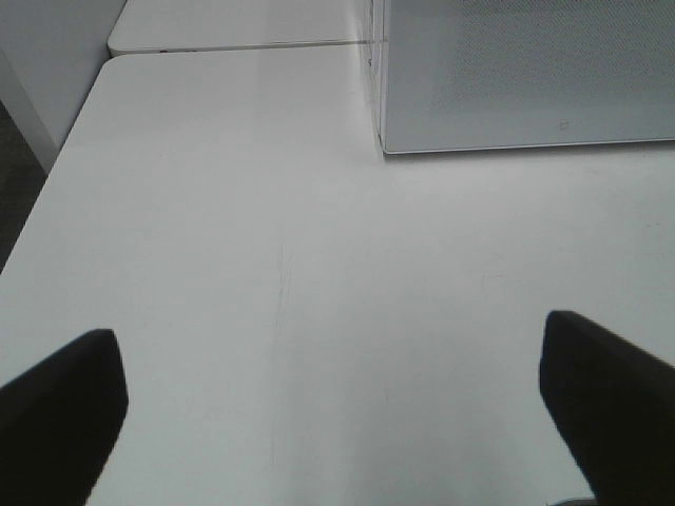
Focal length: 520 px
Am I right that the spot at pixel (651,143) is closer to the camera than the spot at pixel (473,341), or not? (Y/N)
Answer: N
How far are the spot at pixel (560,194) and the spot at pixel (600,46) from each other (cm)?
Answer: 13.4 cm
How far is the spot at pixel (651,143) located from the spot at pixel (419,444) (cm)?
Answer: 40.4 cm
